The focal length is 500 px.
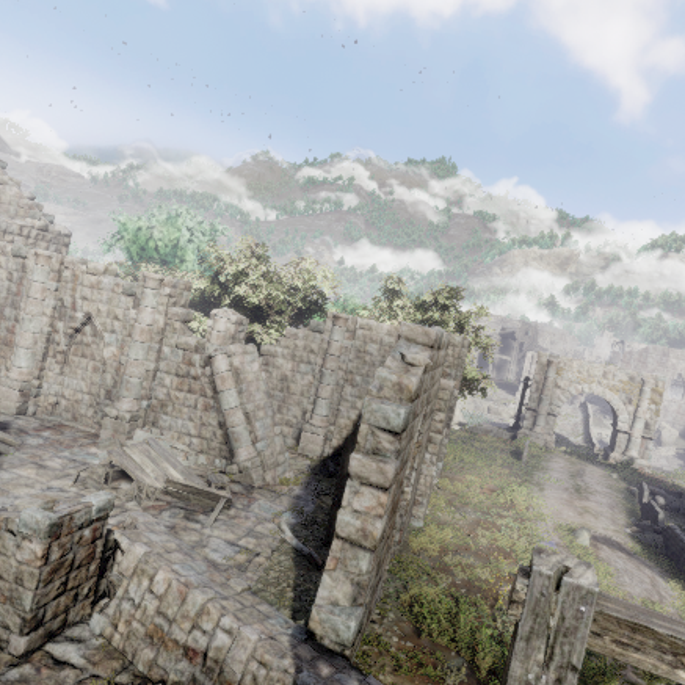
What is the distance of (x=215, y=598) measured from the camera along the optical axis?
7669 mm

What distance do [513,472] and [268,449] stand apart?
13.1 metres

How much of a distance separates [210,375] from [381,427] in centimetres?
1031

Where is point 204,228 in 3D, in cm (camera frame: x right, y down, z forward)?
(-929, -774, 3468)

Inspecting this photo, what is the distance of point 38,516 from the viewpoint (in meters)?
7.36

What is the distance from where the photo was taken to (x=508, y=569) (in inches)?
509

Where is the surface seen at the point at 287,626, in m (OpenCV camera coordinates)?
(-0.84, 4.44, 7.89)

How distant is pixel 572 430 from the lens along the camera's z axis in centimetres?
4172

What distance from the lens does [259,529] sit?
13.2 meters

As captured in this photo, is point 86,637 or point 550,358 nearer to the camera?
point 86,637

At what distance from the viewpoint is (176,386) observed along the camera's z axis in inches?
700

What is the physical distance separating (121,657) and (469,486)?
14.8 metres

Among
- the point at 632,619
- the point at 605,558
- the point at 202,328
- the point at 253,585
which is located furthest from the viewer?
the point at 202,328

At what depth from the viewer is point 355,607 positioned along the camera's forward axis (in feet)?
26.6

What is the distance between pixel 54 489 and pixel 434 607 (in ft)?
32.5

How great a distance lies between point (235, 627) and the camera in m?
7.16

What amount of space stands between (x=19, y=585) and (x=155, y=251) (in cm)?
2945

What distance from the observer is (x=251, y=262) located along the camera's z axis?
28.1 m

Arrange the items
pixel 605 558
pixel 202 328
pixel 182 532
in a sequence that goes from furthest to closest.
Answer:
pixel 202 328
pixel 605 558
pixel 182 532

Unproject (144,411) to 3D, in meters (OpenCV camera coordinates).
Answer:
(-6.81, 2.42, 17.82)

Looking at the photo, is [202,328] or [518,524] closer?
[518,524]

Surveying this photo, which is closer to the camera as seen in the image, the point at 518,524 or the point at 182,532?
the point at 182,532

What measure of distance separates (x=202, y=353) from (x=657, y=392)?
27.3 metres
